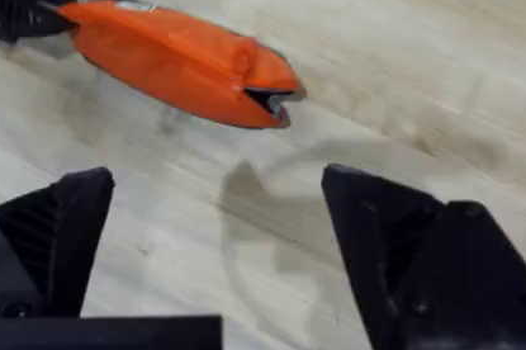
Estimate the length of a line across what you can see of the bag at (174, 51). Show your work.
True size ≈ 8.1 cm
Endpoints: (157, 98), (189, 15)
Size in the image = √((189 − 157)² + (98 − 15)²) = 89 px
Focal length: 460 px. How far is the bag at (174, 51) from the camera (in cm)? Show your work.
Distance = focal length × true size / size in the image = 460 × 8.1 / 89 = 41.9 cm
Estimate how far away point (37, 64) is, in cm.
50.7
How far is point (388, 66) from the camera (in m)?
0.449
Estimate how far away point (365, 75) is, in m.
0.452
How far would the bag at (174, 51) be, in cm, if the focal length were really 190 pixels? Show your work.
Distance = focal length × true size / size in the image = 190 × 8.1 / 89 = 17.3 cm
